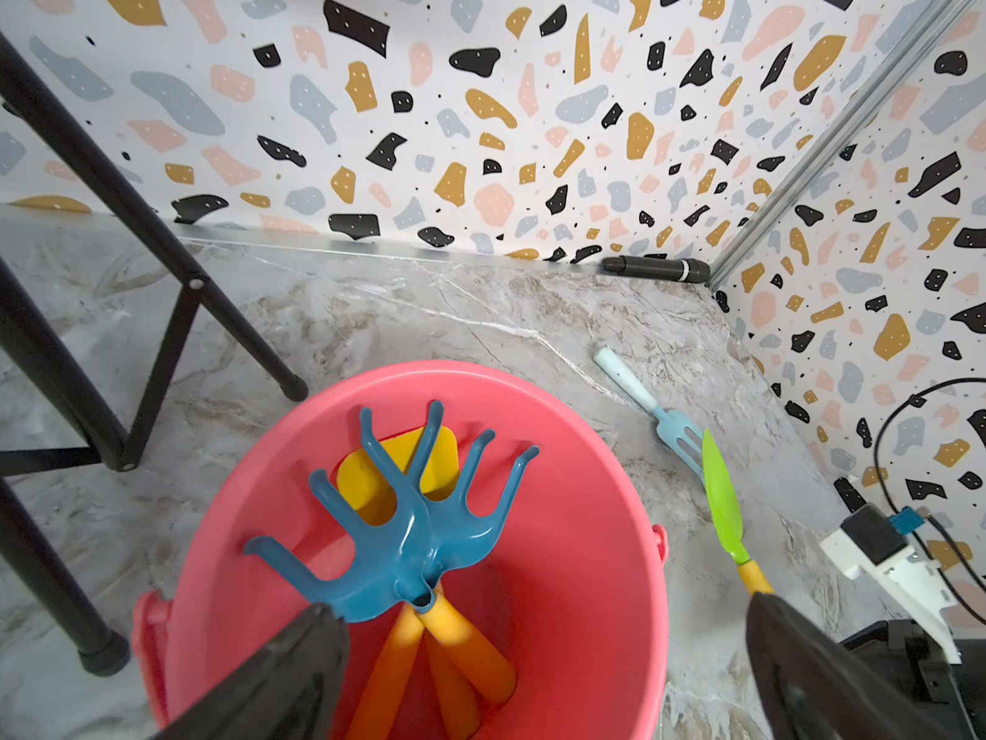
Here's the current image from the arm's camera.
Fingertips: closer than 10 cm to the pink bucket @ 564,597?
no

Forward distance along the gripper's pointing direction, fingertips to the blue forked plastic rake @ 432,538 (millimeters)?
approx. 128 mm

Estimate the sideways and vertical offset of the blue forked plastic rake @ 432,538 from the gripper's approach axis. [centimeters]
7.1 cm left and 10.8 cm down

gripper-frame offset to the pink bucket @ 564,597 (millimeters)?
12 mm right, 160 mm down and 129 mm forward

